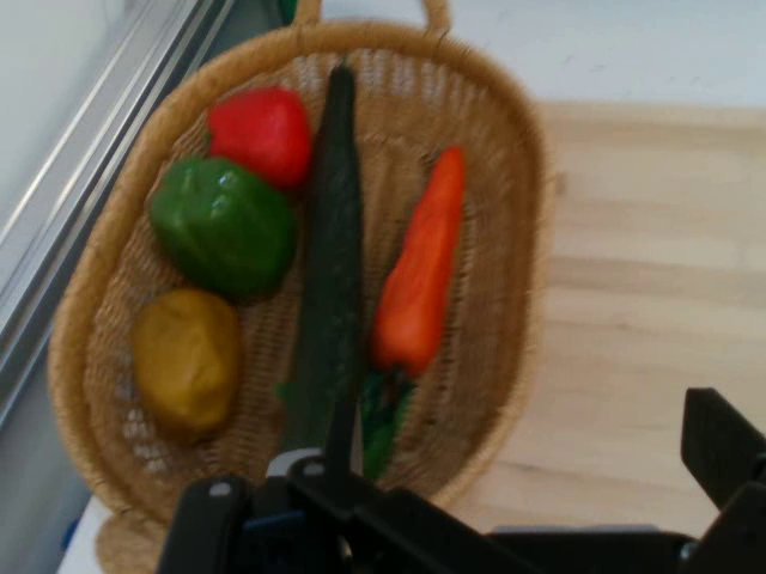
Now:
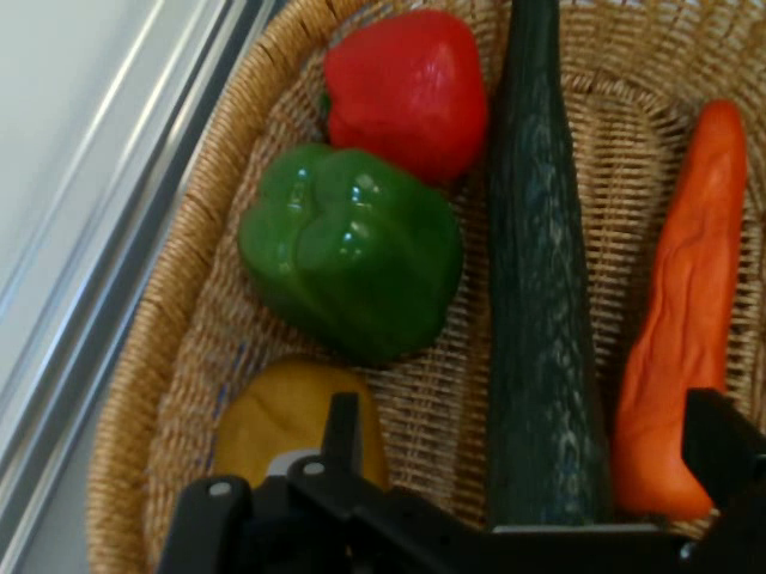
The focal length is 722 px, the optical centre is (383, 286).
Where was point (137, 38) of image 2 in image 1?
[80, 109]
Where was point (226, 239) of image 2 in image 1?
[142, 219]
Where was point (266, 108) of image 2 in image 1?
[170, 141]
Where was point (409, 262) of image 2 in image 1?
[256, 224]
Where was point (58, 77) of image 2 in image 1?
[19, 134]
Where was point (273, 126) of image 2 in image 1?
[175, 153]
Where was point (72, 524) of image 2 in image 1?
[14, 447]
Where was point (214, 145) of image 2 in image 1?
[136, 158]
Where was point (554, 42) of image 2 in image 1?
[350, 106]
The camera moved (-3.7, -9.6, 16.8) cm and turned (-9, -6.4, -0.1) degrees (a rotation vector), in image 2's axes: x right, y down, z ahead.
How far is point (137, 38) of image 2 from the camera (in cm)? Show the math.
Match in image 1: (80, 109)
Lens distortion: small
Corrected for the turn = (80, 109) rotated by (9, 6.4, 0.1) degrees = (159, -8)
Disparity in y = -8 − 38 = -46 px
Pixels from centre = -8 − 286 = -294 px
Depth = (focal length × move down − pixels from centre × move ahead) ÷ disparity = (722 × (-9.6) − (-294) × 16.8) ÷ (-46) = (-6931.2 − (-4939.2)) ÷ (-46) = -1992 ÷ (-46) = 43.3 cm
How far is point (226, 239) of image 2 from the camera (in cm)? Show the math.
Match in image 1: (142, 219)
Lens distortion: small
Corrected for the turn = (142, 219) rotated by (9, 6.4, 0.1) degrees = (224, 105)
Disparity in y = 105 − 239 = -134 px
Pixels from centre = 105 − 286 = -181 px
Depth = (focal length × move down − pixels from centre × move ahead) ÷ disparity = (722 × (-9.6) − (-181) × 16.8) ÷ (-134) = (-6931.2 − (-3040.8)) ÷ (-134) = -3890.4 ÷ (-134) = 29.0 cm
